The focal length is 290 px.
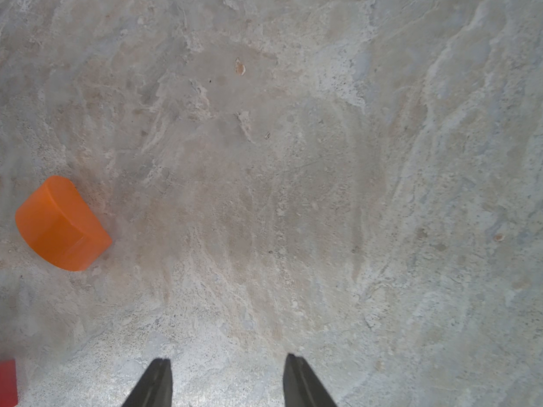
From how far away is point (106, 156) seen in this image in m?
0.215

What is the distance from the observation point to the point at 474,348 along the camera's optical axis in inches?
7.98

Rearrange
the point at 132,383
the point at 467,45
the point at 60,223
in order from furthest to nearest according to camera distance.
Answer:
the point at 467,45
the point at 132,383
the point at 60,223

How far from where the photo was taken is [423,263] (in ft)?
0.682

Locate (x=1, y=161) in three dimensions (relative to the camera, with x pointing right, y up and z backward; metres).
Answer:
(-0.229, 0.034, -0.216)

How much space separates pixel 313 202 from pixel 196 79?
125 mm

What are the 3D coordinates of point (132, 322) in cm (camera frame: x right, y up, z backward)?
(-10.4, -8.2, -20.3)

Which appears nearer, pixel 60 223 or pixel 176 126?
pixel 60 223

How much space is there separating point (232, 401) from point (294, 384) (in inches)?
5.66

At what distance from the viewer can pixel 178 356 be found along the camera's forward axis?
0.201 metres

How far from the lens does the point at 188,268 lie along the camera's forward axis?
0.679 feet

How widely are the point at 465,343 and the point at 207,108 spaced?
0.737 ft

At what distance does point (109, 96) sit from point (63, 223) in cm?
10.4

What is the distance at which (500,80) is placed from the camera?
0.722 ft

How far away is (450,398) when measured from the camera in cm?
20.0

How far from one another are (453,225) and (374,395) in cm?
11.4

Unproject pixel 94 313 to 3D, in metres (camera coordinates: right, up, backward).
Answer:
(-0.135, -0.078, -0.204)

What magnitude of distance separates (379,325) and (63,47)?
316 millimetres

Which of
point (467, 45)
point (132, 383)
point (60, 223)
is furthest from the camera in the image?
point (467, 45)

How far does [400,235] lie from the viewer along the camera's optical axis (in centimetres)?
21.0

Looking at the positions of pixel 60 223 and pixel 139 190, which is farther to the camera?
pixel 139 190

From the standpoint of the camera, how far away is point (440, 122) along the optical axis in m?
0.217
